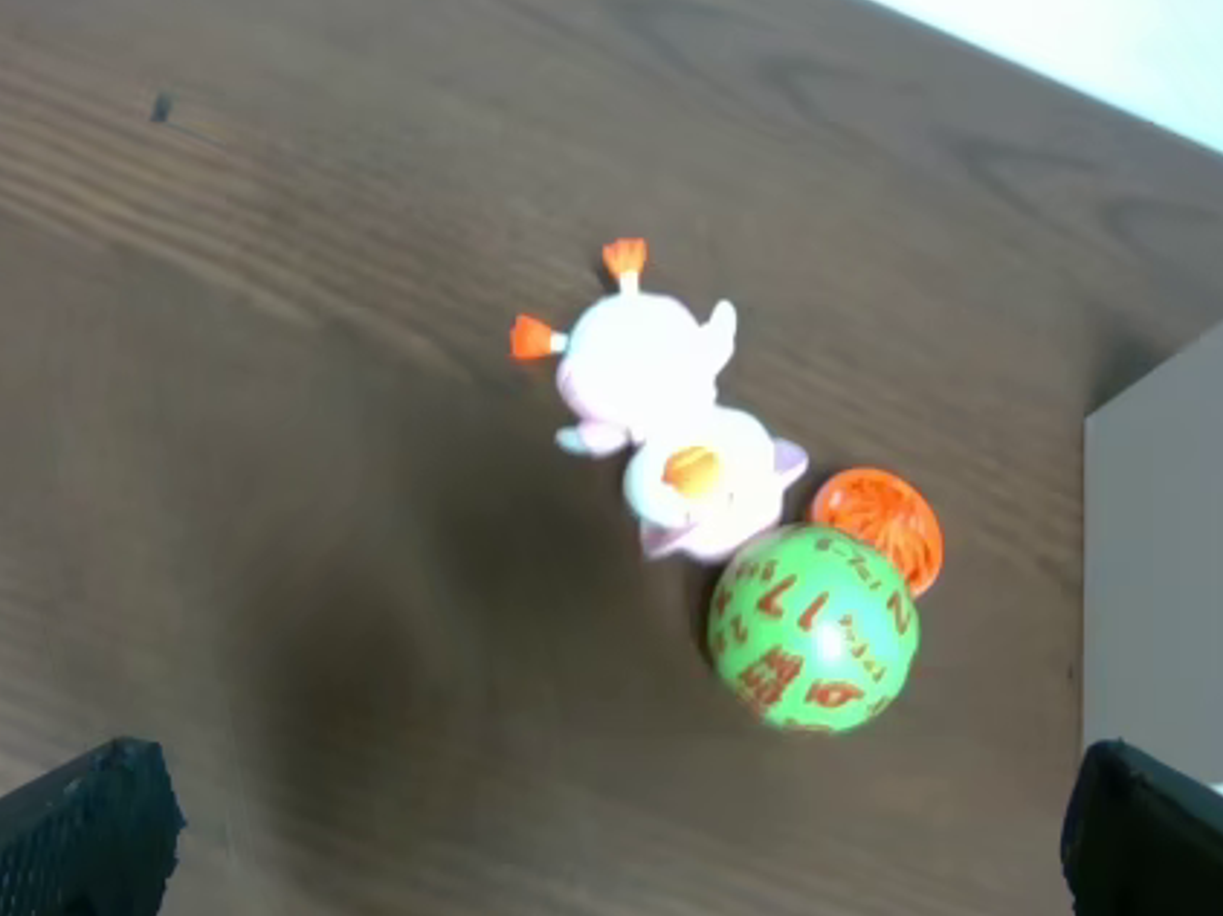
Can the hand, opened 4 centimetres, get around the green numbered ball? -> no
